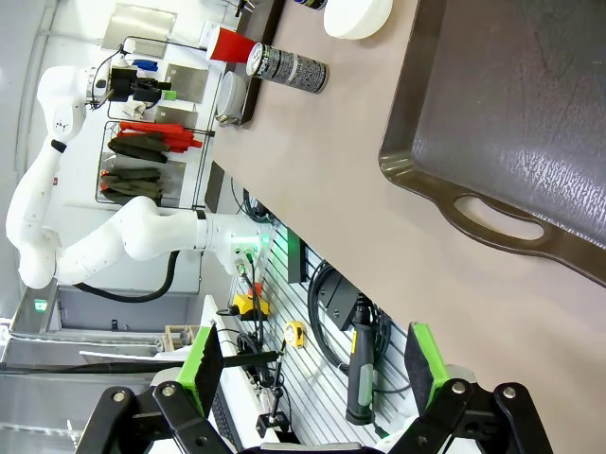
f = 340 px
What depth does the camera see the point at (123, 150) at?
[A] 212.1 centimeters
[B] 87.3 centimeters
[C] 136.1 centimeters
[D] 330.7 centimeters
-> D
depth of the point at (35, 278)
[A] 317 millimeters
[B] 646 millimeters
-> B
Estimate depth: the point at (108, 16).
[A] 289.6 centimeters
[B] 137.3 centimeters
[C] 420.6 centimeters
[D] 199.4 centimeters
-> A
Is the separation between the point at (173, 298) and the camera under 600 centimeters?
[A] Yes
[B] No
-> A
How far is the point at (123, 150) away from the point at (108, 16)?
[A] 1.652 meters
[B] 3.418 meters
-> A
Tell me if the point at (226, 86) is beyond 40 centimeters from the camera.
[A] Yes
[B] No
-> A
